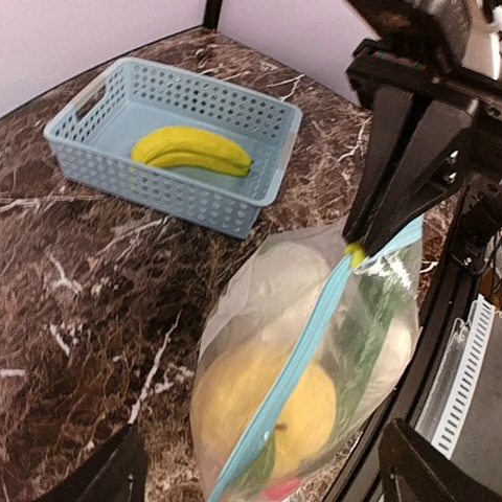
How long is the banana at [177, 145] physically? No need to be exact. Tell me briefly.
Roughly 142 mm at its longest.

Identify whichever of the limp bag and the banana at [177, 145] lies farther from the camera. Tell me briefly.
I think the banana.

